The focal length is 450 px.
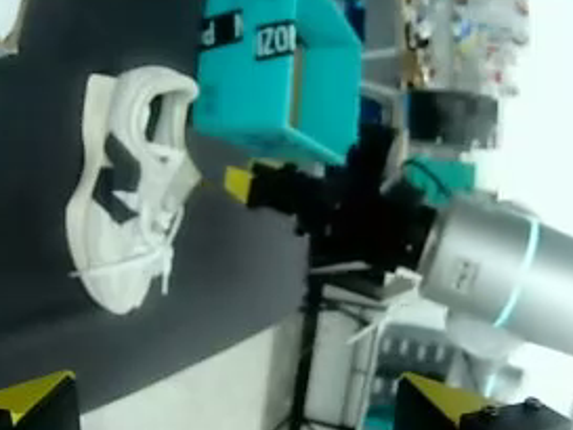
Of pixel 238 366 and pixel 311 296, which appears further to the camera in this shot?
pixel 311 296

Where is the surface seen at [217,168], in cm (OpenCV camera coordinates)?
(-11.7, -7.8, 74.2)

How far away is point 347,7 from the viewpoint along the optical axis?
2.87 metres

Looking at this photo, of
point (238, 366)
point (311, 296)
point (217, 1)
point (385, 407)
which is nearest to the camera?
point (217, 1)

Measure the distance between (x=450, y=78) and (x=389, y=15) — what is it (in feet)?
2.27

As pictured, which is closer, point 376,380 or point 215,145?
point 215,145

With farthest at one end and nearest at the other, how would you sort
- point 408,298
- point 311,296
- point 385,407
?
1. point 311,296
2. point 408,298
3. point 385,407

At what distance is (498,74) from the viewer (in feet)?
9.88

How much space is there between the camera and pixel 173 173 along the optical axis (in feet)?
1.56

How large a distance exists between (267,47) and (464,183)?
2513 millimetres

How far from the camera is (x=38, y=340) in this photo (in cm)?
42.5

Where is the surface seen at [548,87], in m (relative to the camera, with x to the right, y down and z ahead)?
(2.039, -0.966, 2.883)

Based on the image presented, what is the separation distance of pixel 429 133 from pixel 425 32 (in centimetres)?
83.3

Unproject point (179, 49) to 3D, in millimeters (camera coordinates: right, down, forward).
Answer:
(-153, -244, 605)

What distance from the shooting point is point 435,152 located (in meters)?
2.97

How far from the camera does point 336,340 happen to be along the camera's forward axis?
11.537ft

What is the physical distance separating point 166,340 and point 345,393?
3.18 m

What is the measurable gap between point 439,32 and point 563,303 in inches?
132.82

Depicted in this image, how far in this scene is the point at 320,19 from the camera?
0.83m

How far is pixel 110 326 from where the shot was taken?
53.4 cm

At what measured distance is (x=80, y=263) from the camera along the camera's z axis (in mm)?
463

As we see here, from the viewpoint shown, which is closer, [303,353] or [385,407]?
[385,407]

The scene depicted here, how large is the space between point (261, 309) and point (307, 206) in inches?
25.15
